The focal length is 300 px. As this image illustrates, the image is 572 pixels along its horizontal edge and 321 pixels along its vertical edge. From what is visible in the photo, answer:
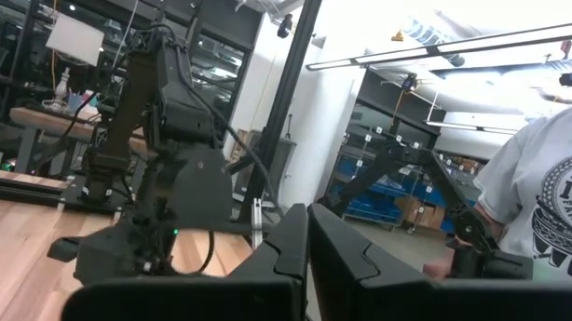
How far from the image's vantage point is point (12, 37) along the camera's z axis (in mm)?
3416

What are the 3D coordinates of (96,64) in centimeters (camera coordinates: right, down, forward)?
(-121.9, -61.7, 192.8)

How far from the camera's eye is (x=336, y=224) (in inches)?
3.39

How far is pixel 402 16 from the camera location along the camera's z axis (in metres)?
3.19

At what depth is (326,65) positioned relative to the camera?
12.911ft

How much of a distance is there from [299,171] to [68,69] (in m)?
2.76

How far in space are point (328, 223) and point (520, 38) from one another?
2.56 m

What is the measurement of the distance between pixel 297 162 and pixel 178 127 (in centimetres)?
380.5

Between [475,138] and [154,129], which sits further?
[475,138]

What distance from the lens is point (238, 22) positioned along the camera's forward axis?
14.476 ft

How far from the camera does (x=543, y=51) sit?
9.191ft

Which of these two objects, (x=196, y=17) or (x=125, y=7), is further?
(x=125, y=7)

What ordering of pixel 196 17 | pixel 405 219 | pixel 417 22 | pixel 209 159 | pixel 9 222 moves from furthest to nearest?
pixel 405 219
pixel 417 22
pixel 196 17
pixel 9 222
pixel 209 159

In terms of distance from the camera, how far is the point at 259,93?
4464mm

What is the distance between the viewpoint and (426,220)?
4802 mm

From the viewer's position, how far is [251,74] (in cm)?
445.0

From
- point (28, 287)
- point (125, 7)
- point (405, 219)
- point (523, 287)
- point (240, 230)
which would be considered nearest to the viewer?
point (523, 287)

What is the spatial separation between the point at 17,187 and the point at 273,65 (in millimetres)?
4109

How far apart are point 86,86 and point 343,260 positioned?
2.53 meters

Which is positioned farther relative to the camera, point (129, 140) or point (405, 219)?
point (405, 219)

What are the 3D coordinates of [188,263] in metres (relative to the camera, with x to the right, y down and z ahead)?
(-0.185, 0.196, 0.570)

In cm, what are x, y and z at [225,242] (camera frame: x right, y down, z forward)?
(-14.5, 19.8, 72.7)

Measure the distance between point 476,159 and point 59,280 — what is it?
5316 mm
